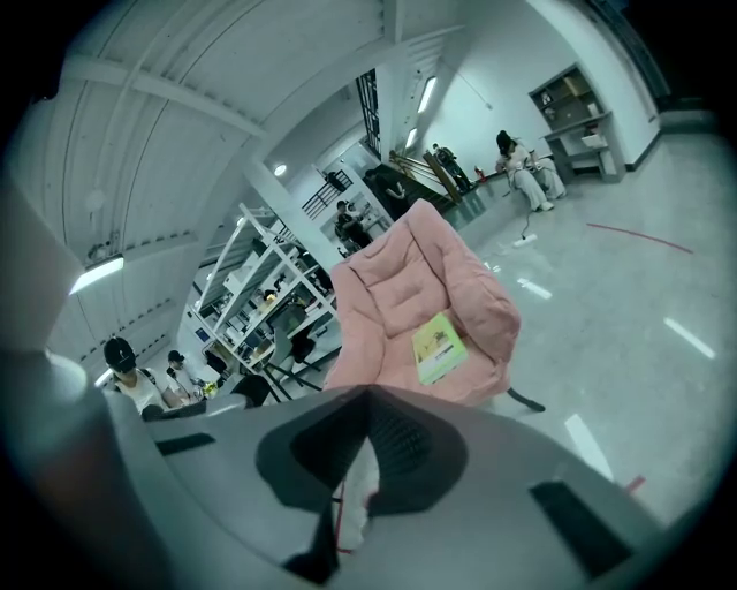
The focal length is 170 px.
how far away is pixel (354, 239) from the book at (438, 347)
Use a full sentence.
The estimated distance from pixel (354, 239) to the book at (438, 347) is 336 cm.
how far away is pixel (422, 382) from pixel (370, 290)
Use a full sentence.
The estimated distance from pixel (422, 382) to pixel (370, 290) is 52 cm.
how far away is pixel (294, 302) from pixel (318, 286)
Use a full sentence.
The estimated distance from pixel (294, 302) to pixel (318, 286) is 36 cm.
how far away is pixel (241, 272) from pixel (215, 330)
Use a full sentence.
The estimated distance from pixel (241, 272) to pixel (215, 330) is 108 cm.
